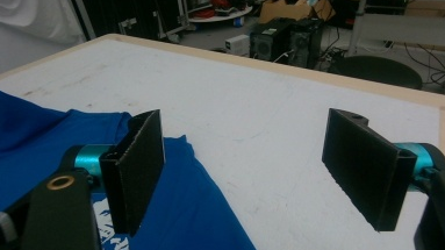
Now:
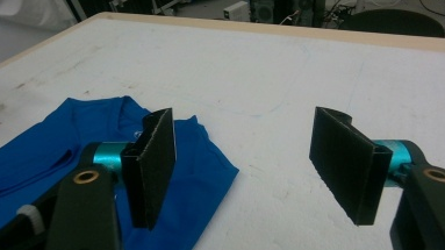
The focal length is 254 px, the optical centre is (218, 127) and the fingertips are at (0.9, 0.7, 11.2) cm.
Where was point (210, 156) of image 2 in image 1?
[194, 171]
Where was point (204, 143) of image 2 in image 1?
[190, 159]
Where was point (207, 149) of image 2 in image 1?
[192, 164]
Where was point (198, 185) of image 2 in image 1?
[180, 196]
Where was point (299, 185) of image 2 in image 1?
[268, 203]
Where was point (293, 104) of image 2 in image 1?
[273, 132]
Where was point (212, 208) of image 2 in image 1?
[190, 220]
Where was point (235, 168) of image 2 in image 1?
[214, 183]
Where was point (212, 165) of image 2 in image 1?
[194, 179]
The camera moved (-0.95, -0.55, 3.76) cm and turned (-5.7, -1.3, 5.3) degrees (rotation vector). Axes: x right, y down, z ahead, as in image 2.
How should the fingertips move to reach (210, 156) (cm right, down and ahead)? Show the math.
In image 1: (194, 171)
Lens distortion: small
Without the rotation = (194, 171) rotated by (5.7, 1.3, -5.3) degrees = (203, 147)
Shift in y = 147 − 156 = -9 px, too small to triangulate
Depth by eye ≈ 25.4 cm
Right of the camera = (x − centre x) × depth / focal length = (210 − 218) × 25.4 / 254 = -0.8 cm
Down from the camera = (y − centre y) × depth / focal length = (156 − 127) × 25.4 / 254 = 2.9 cm
From the fingertips = (right, down, depth) − fingertips = (-0.8, 2.9, 25.4) − (0.9, 0.7, 11.2) = (-1.7, 2.2, 14.2) cm
Is that point where the fingertips would close? no
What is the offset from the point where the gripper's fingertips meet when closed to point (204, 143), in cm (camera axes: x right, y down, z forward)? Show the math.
In image 1: (190, 159)
Lens distortion: small
Without the rotation = (190, 159) rotated by (5.7, 1.3, -5.3) degrees = (198, 136)
Shift in y = 136 − 143 = -7 px, too small to triangulate
Depth by eye ≈ 26.6 cm
Right of the camera = (x − centre x) × depth / focal length = (204 − 218) × 26.6 / 254 = -1.5 cm
Down from the camera = (y − centre y) × depth / focal length = (143 − 127) × 26.6 / 254 = 1.7 cm
From the fingertips = (right, down, depth) − fingertips = (-1.5, 1.7, 26.6) − (0.9, 0.7, 11.2) = (-2.4, 1.0, 15.4) cm
Is that point where the fingertips would close? no
